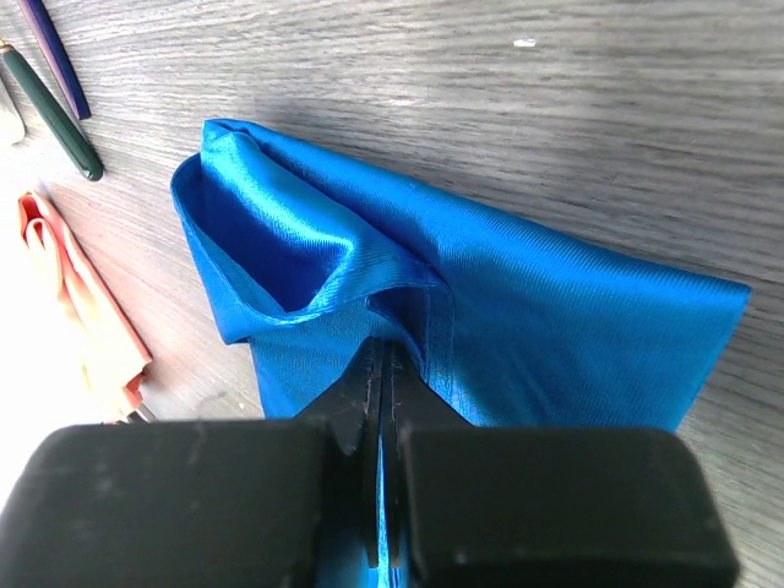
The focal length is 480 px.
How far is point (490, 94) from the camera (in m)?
0.10
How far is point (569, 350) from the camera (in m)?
0.10
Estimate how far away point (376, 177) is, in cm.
12.1
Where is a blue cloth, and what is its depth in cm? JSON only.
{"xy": [532, 325], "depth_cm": 10.5}
